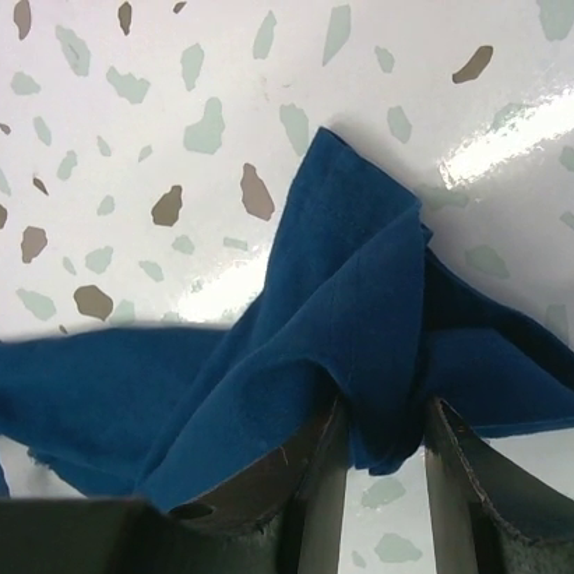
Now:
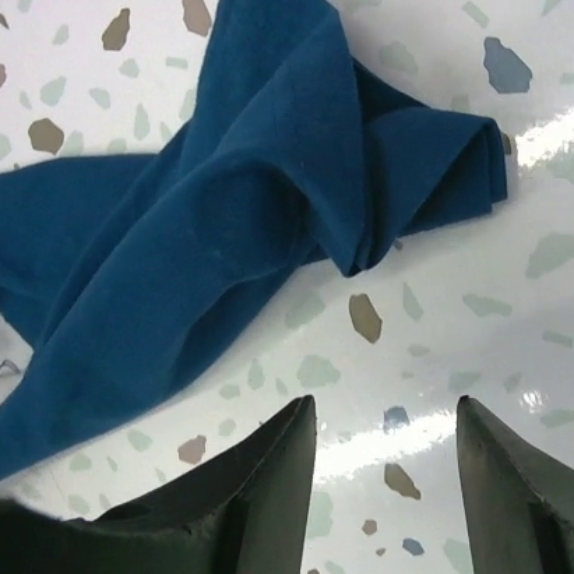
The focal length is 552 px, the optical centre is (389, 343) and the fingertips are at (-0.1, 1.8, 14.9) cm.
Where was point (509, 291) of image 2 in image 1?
out of view
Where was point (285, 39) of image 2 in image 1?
[366, 230]
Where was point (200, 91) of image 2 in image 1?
[270, 273]
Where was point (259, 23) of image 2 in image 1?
[338, 213]
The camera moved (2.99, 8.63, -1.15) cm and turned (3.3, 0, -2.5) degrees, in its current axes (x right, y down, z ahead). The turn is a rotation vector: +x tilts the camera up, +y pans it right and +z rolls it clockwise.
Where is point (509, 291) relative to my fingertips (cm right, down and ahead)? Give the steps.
Same point in image 1: out of view, so can't triangulate
Depth ≈ 20.0 cm
Right of the camera = (x - centre x) × depth / focal length = (509 - 389) × 20.0 / 552 = 4.3 cm
Down from the camera = (y - centre y) × depth / focal length = (291 - 343) × 20.0 / 552 = -1.9 cm
From the fingertips = (right, down, depth) - fingertips = (4.3, -1.9, 20.0) - (-0.1, 1.8, 14.9) = (4.4, -3.7, 5.1) cm
Between the fingers? no
